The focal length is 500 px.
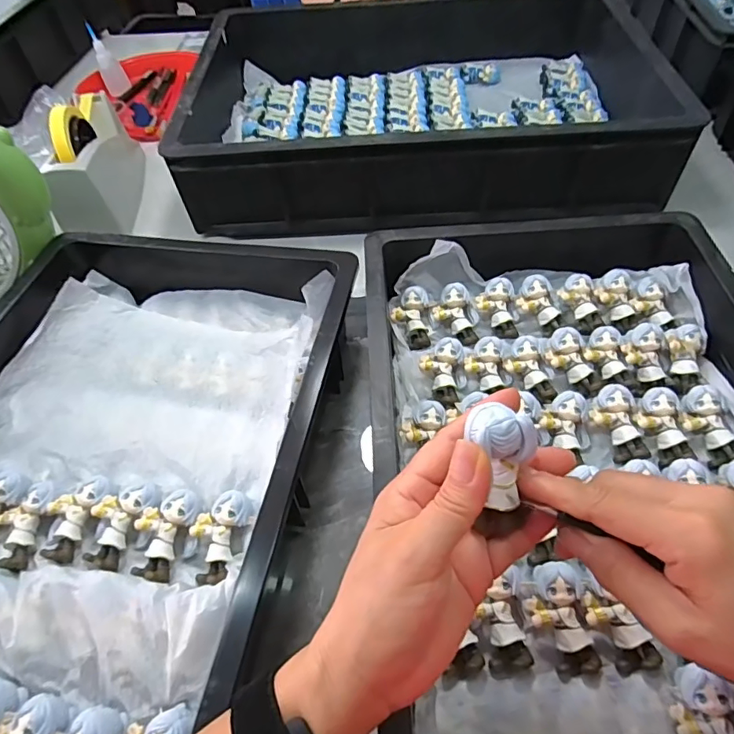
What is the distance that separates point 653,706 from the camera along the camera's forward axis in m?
0.29

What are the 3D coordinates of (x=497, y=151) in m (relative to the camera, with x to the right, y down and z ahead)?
(0.143, -0.236, 0.540)

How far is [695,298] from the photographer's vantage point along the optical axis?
1.437 feet

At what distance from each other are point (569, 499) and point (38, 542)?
1.227 ft

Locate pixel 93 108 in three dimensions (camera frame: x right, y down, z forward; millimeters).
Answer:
(-362, -343, 669)

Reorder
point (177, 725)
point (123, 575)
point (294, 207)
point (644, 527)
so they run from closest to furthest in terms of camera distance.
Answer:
1. point (644, 527)
2. point (177, 725)
3. point (123, 575)
4. point (294, 207)

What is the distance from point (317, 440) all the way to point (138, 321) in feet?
0.70

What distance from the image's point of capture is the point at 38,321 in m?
0.47

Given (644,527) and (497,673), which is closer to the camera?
(644,527)

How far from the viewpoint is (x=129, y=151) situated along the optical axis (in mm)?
733

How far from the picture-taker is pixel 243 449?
1.333 ft

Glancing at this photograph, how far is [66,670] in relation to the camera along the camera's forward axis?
1.060 ft

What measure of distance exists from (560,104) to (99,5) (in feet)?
3.12

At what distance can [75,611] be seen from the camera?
32.7cm

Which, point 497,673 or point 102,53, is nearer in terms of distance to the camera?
point 497,673

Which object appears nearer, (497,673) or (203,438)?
(497,673)

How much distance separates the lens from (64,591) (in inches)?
13.04

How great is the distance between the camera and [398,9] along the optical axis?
742 millimetres

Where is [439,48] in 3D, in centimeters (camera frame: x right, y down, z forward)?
(11.5, -50.4, 78.2)

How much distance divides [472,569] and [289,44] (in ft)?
2.71

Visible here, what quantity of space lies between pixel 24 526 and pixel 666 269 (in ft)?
1.89

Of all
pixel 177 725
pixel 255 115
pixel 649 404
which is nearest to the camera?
pixel 177 725

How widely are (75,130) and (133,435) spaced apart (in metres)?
0.42
